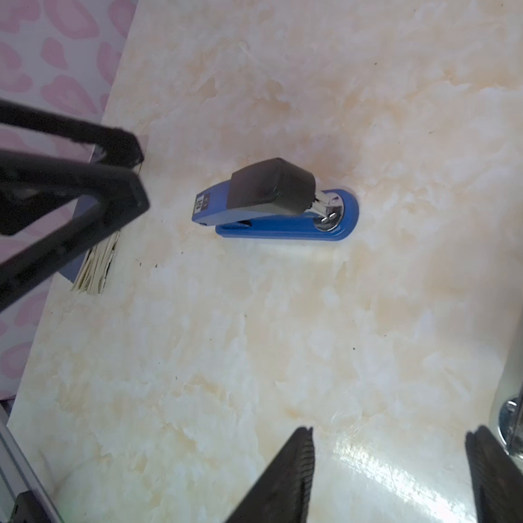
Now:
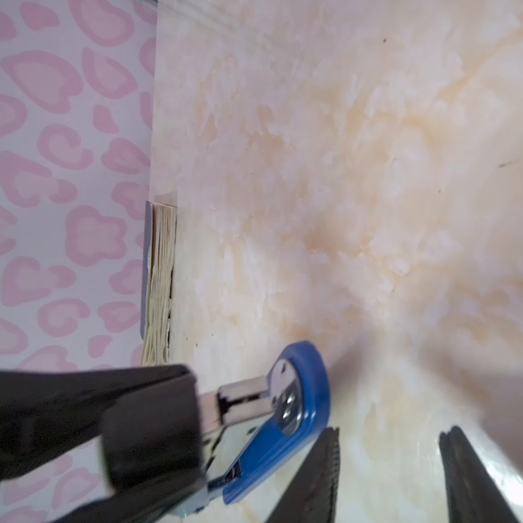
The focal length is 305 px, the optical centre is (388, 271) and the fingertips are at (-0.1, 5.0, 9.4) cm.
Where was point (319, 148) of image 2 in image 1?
[322, 114]
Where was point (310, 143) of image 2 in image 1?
[314, 110]
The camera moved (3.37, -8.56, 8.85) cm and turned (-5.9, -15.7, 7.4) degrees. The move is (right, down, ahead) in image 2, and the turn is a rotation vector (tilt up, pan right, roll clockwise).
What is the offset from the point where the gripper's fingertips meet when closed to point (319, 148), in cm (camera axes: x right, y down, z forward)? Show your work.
Same point in image 1: (322, 114)
Lens distortion: small, but non-square pixels can throw off triangulation
Depth ~ 16.6 cm
Right of the camera ~ -3.8 cm
Down from the camera ~ -6.3 cm
Offset = (right, down, depth) - fingertips = (-3.8, -6.3, 16.6) - (-0.1, 5.0, 9.4) = (-3.7, -11.3, 7.2) cm
Would the fingertips close on that exact spot? no
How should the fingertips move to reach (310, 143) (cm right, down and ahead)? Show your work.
Same point in image 1: (314, 110)
Lens distortion: small
Corrected for the turn = (314, 110) rotated by (5.9, 15.7, -7.4) degrees = (375, 81)
Disparity in x = 375 - 310 = 65 px
Pixels from centre = 375 - 388 = -13 px
Depth = (focal length * move right - pixels from centre * move ahead) / disparity = (305 * 3.37 - (-13) * 8.85) / 65 = (1027.85 - (-115.05)) / 65 = 1142.9 / 65 = 17.6 cm
Right of the camera ~ -4.5 cm
Down from the camera ~ -6.9 cm
Offset = (right, down, depth) - fingertips = (-4.5, -6.9, 17.6) - (-0.1, 5.0, 9.4) = (-4.4, -11.9, 8.2) cm
Would the fingertips close on that exact spot? no
